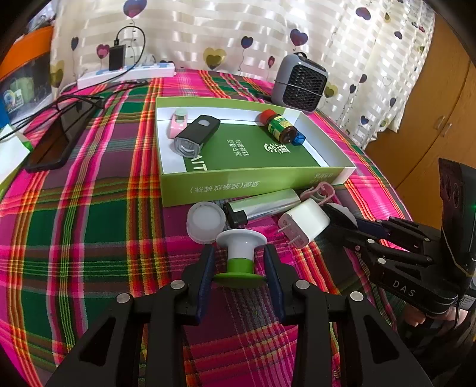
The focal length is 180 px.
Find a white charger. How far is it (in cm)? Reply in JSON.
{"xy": [305, 222], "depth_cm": 14.4}
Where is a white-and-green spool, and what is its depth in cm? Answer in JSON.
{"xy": [241, 253], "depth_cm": 10.8}
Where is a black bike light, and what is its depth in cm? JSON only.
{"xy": [196, 135], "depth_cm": 16.8}
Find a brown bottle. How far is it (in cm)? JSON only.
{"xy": [278, 126], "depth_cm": 23.1}
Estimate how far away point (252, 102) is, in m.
0.240
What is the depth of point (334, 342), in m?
0.100
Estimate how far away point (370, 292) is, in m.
0.137
